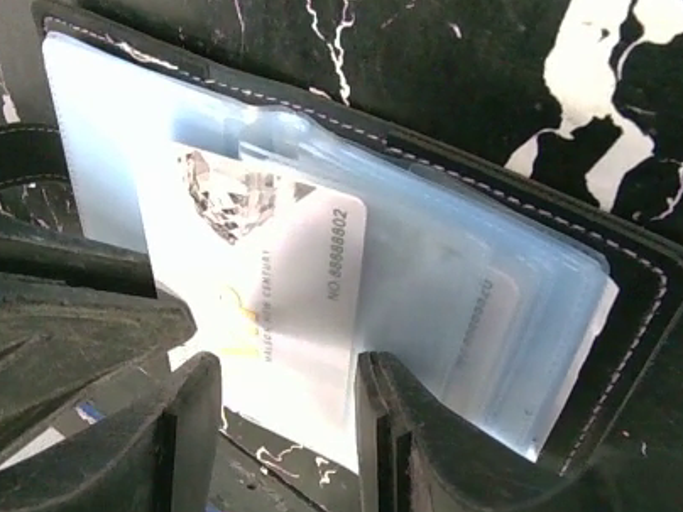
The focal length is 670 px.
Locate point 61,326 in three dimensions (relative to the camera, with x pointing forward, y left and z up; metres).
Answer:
(0.149, 0.064, -0.016)

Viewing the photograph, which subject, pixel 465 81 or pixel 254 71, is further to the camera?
pixel 254 71

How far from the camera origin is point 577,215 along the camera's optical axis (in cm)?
11.1

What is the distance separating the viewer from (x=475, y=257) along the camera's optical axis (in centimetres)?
11.8

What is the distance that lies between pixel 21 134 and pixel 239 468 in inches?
5.74

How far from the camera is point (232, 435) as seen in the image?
238 mm

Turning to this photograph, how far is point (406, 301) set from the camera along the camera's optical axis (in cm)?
13.3

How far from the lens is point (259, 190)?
0.447 ft

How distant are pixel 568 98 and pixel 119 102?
0.335ft

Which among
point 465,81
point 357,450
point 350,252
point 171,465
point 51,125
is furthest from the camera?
point 51,125

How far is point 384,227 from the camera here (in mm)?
127

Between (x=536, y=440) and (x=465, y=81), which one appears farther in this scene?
(x=536, y=440)

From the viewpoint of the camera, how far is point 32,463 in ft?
0.26

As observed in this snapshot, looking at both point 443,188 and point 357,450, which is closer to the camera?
point 443,188

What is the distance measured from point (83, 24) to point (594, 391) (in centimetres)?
14.2

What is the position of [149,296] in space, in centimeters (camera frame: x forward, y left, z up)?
(17.3, 5.0, -1.1)

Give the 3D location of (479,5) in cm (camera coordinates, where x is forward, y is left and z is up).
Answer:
(10.6, -2.2, 3.9)

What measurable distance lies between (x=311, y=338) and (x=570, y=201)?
0.228 ft

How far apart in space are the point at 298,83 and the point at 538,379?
0.07 metres

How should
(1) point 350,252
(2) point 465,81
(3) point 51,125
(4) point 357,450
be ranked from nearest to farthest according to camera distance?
1. (2) point 465,81
2. (1) point 350,252
3. (4) point 357,450
4. (3) point 51,125

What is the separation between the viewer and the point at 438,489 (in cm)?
6.7

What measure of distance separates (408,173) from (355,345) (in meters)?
0.04

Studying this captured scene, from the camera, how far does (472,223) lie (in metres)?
0.12
